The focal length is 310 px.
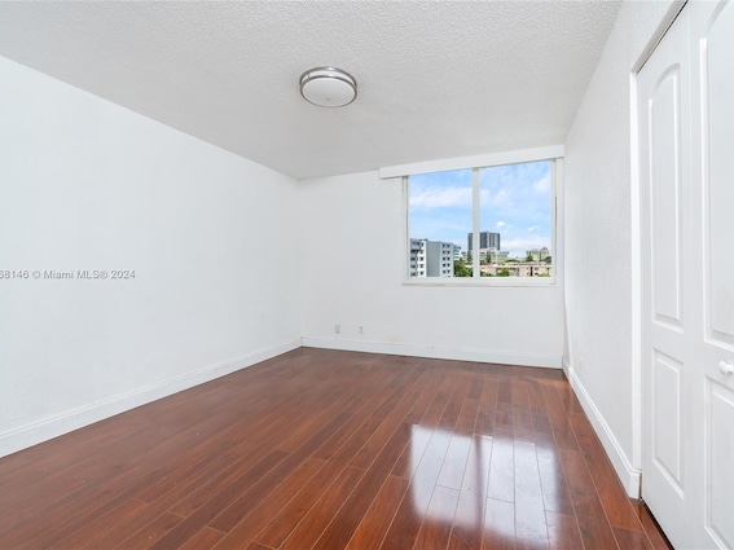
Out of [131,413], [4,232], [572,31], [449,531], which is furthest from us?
[131,413]

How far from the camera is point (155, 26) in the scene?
1.83 metres

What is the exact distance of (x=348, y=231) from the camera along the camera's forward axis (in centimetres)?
462

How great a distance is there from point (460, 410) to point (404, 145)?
110 inches

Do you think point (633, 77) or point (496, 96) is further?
point (496, 96)

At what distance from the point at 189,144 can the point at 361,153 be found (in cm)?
182

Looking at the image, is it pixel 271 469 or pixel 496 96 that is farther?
pixel 496 96

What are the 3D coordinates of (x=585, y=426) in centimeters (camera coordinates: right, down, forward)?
(161, 111, 218)

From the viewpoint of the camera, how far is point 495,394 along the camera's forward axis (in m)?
2.83

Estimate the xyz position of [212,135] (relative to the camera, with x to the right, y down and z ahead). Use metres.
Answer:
(-1.56, -1.43, 3.28)

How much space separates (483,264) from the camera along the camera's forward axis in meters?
3.96

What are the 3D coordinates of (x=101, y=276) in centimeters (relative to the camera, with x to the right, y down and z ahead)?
(-213, 1, 263)

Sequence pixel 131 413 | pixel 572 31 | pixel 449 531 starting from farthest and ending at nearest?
pixel 131 413
pixel 572 31
pixel 449 531

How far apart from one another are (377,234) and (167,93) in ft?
8.88

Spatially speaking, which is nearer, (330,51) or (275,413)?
(330,51)

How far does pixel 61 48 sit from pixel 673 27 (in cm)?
328

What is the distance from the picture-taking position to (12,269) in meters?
2.19

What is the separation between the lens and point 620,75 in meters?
1.65

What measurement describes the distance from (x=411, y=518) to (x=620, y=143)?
225 centimetres

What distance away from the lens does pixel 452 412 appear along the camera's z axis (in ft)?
8.27

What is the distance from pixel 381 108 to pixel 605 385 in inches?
106

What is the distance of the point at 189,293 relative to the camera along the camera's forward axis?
10.8ft

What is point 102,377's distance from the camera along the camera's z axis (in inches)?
103
